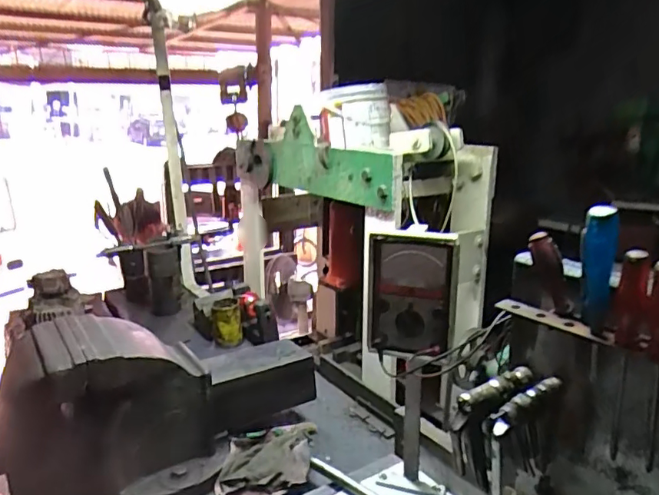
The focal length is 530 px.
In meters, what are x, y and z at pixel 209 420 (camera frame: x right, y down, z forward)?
(-0.205, 0.296, 0.901)

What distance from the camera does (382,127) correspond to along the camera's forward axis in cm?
135.2

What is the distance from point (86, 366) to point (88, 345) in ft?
0.19

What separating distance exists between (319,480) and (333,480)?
0.03 m

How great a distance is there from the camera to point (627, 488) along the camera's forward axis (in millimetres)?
574

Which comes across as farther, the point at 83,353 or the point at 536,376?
the point at 83,353

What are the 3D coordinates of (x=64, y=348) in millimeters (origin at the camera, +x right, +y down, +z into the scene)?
(-377, 144, 751)

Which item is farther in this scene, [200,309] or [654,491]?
[200,309]

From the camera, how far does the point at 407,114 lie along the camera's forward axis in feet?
5.44

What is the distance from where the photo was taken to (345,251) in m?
1.55

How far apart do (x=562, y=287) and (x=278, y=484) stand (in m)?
0.53

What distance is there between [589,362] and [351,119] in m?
0.85

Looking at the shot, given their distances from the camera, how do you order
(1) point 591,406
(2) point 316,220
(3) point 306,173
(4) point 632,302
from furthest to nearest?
(2) point 316,220 > (3) point 306,173 > (1) point 591,406 > (4) point 632,302

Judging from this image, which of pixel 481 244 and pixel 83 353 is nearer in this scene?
pixel 83 353

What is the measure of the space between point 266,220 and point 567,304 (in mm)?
1227

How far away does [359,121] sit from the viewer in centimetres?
129.0

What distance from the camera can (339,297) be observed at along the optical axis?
8.348ft

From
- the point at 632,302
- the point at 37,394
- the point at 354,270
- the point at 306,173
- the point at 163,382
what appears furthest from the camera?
the point at 354,270

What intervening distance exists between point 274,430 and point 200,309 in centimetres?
54.1

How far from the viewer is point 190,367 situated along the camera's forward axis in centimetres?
85.4

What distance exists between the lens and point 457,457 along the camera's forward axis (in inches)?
24.13

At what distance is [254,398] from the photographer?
97.3 cm

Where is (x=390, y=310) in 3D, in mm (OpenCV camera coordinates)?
(86, 90, 746)
